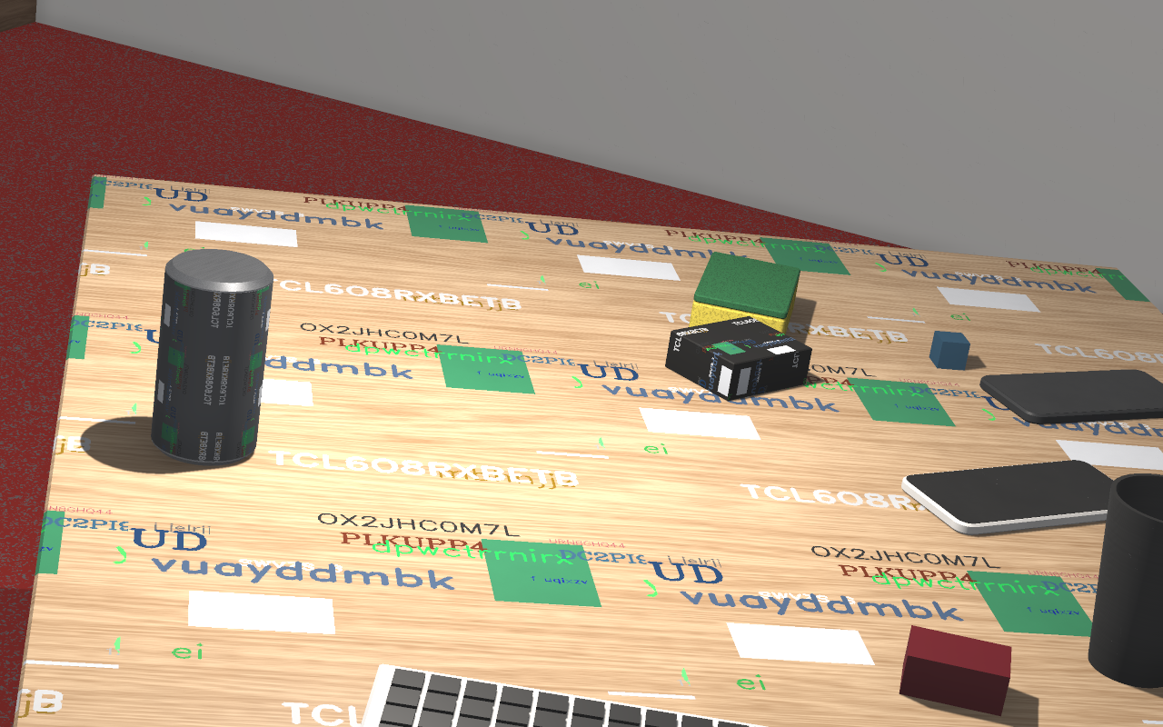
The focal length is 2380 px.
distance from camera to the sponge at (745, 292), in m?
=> 1.81 m
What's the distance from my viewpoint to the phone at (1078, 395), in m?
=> 1.79 m
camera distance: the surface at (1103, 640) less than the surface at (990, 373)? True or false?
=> true
